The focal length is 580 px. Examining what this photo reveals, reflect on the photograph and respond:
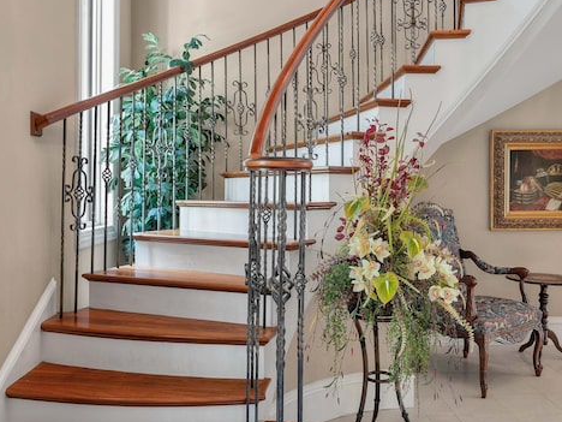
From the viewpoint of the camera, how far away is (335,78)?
16.2ft

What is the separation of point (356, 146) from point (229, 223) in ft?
2.82

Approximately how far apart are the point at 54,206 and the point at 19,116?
1.88ft

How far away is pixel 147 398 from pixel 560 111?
422 centimetres

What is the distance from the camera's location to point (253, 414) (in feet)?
7.56

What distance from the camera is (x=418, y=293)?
8.05 feet

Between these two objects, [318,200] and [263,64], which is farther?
[263,64]

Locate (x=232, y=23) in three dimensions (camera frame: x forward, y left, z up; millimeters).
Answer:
(4948, 415, 1598)

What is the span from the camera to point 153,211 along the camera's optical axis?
3892 millimetres

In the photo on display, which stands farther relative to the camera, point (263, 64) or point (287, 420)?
point (263, 64)

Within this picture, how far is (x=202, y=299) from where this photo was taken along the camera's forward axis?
2.80m

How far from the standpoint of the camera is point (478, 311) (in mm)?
3995

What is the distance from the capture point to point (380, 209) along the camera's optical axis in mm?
2439

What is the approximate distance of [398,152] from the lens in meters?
2.42

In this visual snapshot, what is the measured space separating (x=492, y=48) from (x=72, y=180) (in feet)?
7.82

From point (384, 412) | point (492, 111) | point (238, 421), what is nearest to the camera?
point (238, 421)

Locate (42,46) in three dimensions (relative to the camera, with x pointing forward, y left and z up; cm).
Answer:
(288, 119, 82)

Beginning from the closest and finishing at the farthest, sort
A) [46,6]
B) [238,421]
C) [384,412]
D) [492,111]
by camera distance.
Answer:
[238,421], [46,6], [384,412], [492,111]

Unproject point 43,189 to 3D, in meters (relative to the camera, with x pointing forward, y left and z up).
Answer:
(2.88, 1.18, 0.11)

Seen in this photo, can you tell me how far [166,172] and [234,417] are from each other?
213 cm

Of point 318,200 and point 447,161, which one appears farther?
point 447,161

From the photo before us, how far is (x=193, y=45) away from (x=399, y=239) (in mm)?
2490

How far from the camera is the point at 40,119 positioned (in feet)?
9.00
